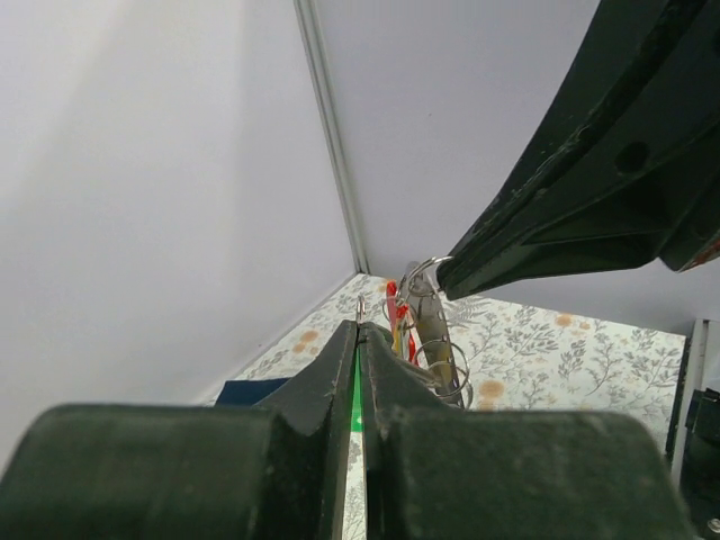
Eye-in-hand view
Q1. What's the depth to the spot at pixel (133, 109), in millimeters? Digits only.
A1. 664

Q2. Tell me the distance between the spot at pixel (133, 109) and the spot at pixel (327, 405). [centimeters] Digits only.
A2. 73.5

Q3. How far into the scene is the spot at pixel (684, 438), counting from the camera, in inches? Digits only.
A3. 22.5

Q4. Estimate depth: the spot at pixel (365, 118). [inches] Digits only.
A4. 37.5

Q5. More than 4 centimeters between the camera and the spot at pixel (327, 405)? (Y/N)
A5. Y

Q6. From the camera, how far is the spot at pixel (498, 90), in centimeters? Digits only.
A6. 76.1

